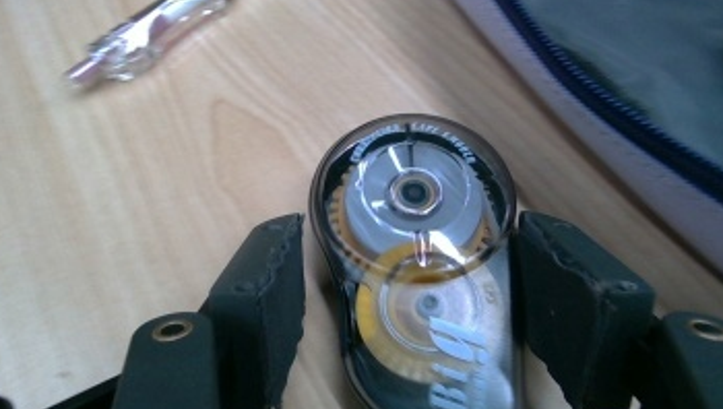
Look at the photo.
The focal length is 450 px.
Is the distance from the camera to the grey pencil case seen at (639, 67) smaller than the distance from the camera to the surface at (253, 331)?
no

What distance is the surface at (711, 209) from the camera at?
3.4 inches

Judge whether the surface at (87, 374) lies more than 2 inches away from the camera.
yes

